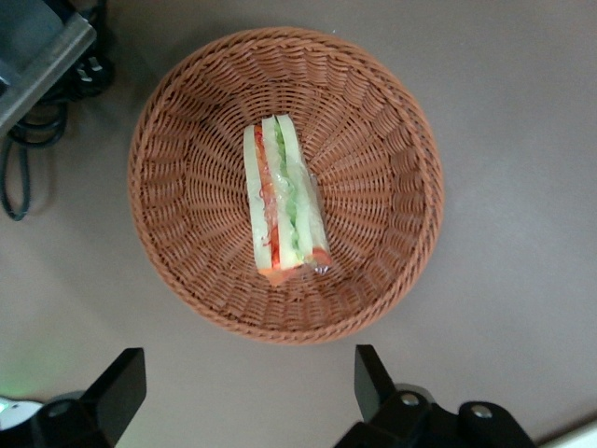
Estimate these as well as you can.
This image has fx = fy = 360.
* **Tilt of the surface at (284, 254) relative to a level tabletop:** 38 deg
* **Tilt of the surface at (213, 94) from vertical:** 30 deg
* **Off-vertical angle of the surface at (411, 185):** 27 deg
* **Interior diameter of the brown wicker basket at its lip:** 27.3 cm
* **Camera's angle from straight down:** 19 deg
